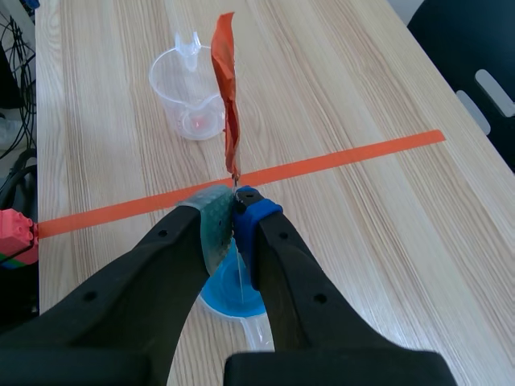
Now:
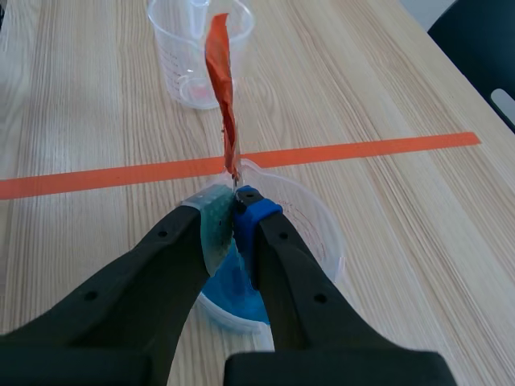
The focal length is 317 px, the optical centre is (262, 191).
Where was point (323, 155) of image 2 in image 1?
[302, 168]
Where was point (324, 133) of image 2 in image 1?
[303, 148]
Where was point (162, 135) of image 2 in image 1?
[171, 166]
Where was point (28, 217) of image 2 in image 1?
[85, 243]
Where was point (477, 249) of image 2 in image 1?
[429, 238]
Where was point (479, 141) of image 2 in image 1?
[443, 138]
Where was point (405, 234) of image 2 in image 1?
[368, 231]
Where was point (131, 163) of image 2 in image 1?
[151, 193]
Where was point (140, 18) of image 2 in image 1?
[143, 55]
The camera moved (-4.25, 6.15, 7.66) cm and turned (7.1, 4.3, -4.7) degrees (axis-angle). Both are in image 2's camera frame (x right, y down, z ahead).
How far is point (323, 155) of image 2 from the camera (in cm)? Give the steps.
Match in image 1: (302, 168)
Lens distortion: small
Corrected for the turn = (302, 168) rotated by (-7.1, -4.3, 4.7) degrees = (278, 210)
Disparity in y = 210 - 155 = 55 px
Pixels from centre = 210 - 191 = 19 px
Depth = (focal length × move down - pixels from centre × move ahead) / disparity = (317 × 6.15 - 19 × 7.66) / 55 = (1949.55 - 145.54) / 55 = 1804.01 / 55 = 32.8 cm
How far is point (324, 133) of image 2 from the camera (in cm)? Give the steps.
Match in image 1: (303, 148)
Lens distortion: small
Corrected for the turn = (303, 148) rotated by (-7.1, -4.3, 4.7) degrees = (280, 190)
Disparity in y = 190 - 133 = 57 px
Pixels from centre = 190 - 191 = -1 px
Depth = (focal length × move down - pixels from centre × move ahead) / disparity = (317 × 6.15 - (-1) × 7.66) / 57 = (1949.55 - (-7.66)) / 57 = 1957.21 / 57 = 34.3 cm
